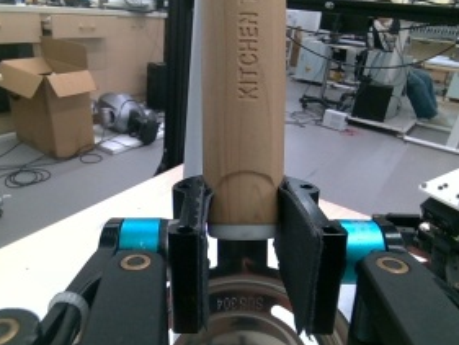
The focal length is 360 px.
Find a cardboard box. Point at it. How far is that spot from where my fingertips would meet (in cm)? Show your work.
Where the fingertips would meet: at (237, 213), depth: about 11.4 cm
Cardboard box: at (48, 80), depth: about 199.9 cm
Forward = object depth - fingertip depth = 199.9 - 11.4 = 188.5 cm
Right of the fingertips: about -91.3 cm
Down from the fingertips: about -62.4 cm
Distance = sqrt(forward^2 + right^2 + down^2) = sqrt(188.5^2 + (-91.3)^2 + (-62.4)^2) = 218.5 cm
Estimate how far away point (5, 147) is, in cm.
233.9
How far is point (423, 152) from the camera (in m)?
3.045
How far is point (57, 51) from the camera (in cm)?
238.3
